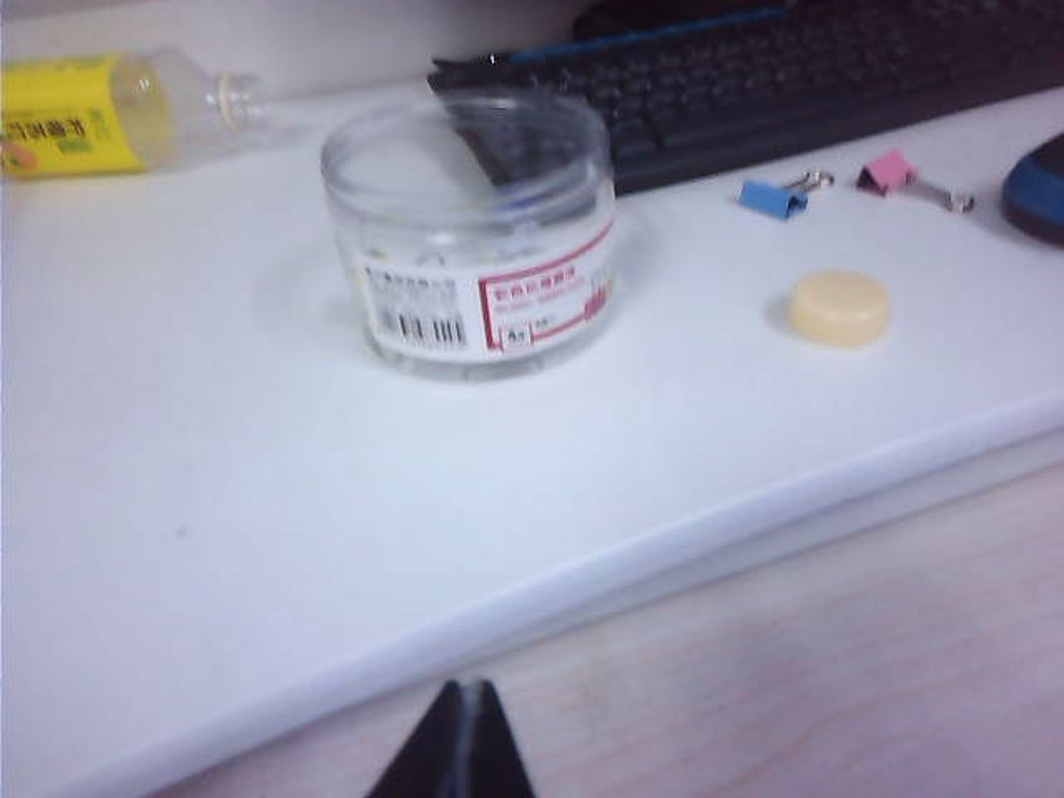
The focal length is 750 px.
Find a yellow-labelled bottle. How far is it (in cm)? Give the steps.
Pixel: (83, 125)
Edge pixels: (127, 56), (135, 170)
Size in the image = sqrt((135 - 127)^2 + (170 - 56)^2) = 114 px
Actual size ≈ 5.9 cm
Depth = focal length * actual size / size in the image = 750 * 5.9 / 114 = 38.8 cm
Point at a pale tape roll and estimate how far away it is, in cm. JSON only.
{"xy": [838, 306], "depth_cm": 26.1}
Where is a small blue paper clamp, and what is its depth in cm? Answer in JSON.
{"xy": [767, 200], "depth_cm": 33.9}
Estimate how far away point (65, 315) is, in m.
0.317
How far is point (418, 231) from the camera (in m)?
0.230
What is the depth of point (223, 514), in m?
0.222
